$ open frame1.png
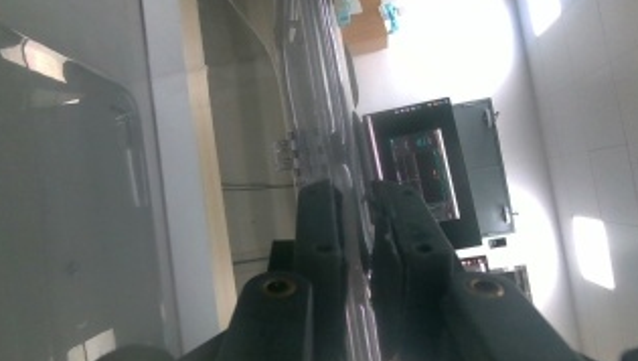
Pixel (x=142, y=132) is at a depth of 0.30 meters.
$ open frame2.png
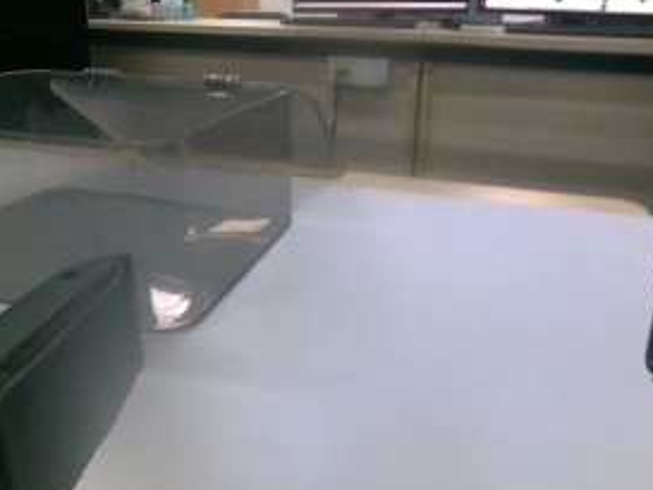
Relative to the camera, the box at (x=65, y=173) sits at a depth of 0.24 meters.
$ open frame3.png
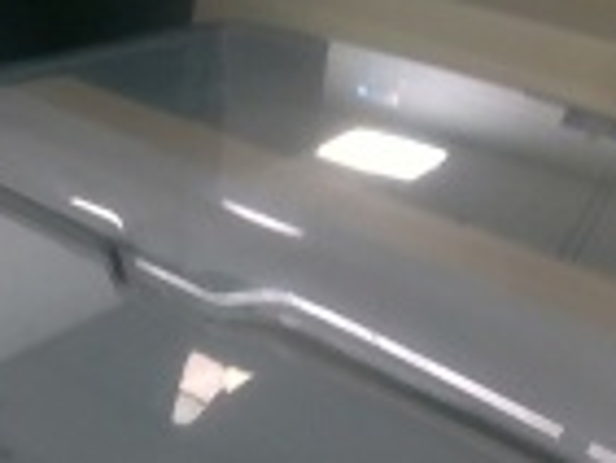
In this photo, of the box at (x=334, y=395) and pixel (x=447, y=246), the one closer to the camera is the box at (x=334, y=395).
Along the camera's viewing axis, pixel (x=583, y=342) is 0.32 meters out.
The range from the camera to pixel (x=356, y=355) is 0.16 meters.
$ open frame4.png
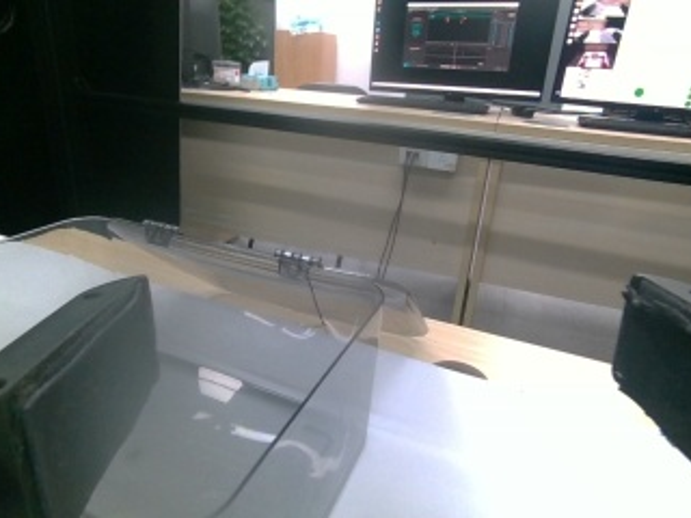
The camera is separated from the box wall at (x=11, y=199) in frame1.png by 0.18 meters.
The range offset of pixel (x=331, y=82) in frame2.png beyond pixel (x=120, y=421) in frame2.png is 1.28 meters.
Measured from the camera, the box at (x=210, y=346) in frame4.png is 0.33 meters away.
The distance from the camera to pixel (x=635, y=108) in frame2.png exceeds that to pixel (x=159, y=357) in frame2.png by 1.10 meters.
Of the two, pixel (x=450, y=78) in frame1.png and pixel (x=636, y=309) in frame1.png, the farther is pixel (x=450, y=78) in frame1.png.
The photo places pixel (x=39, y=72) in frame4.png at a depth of 1.30 meters.
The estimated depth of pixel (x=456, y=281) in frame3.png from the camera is 0.34 meters.
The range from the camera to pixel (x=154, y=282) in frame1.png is 0.28 meters.
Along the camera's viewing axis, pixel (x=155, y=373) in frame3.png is 0.19 meters out.
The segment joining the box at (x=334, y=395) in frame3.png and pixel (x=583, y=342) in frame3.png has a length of 0.17 meters.
